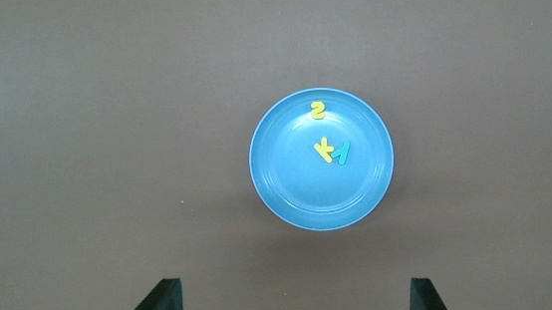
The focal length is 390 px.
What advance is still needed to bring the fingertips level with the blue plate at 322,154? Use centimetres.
38.2 centimetres in the pointing direction.

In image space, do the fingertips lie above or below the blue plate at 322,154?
In the picture, the fingertips are below the blue plate at 322,154.

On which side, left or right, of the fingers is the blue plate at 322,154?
For the blue plate at 322,154, it's right.

